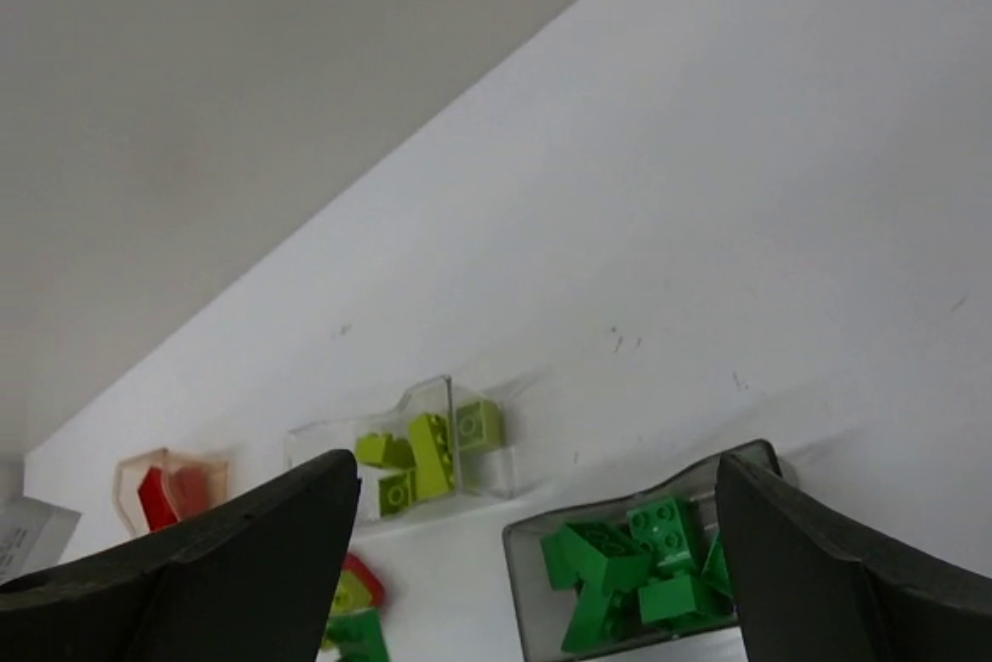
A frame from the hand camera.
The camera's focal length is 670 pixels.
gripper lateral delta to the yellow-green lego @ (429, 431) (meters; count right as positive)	-0.086
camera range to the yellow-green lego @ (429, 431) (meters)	0.465
